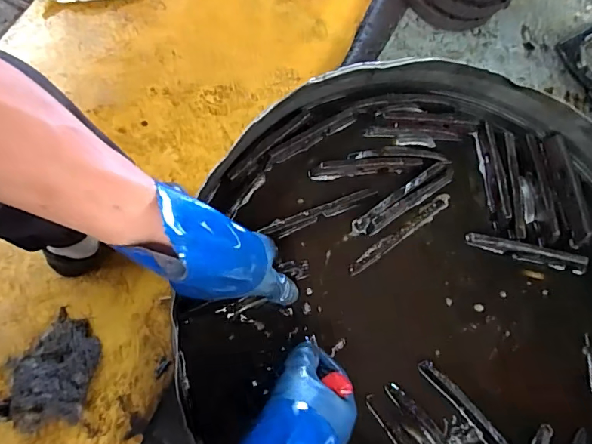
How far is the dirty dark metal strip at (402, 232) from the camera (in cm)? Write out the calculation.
Edges: (349, 274), (449, 195)
Real span ≈ 15.0 cm
Apparent span = √((449 - 349)² + (274 - 195)²) = 127 px
Focal length ≈ 440 px
Distance from the camera = focal length × real span / apparent span = 440 × 15.0 / 127 = 52.0 cm
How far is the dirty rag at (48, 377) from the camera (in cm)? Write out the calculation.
Edges: (64, 306), (22, 432)
Real span ≈ 22.0 cm
Apparent span = √((64 - 22)² + (432 - 306)²) = 133 px
Distance from the camera = focal length × real span / apparent span = 440 × 22.0 / 133 = 72.8 cm
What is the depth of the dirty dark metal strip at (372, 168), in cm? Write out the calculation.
Edges: (308, 172), (423, 161)
Real span ≈ 13.9 cm
Apparent span = √((423 - 308)² + (172 - 161)²) = 116 px
Distance from the camera = focal length × real span / apparent span = 440 × 13.9 / 116 = 52.7 cm
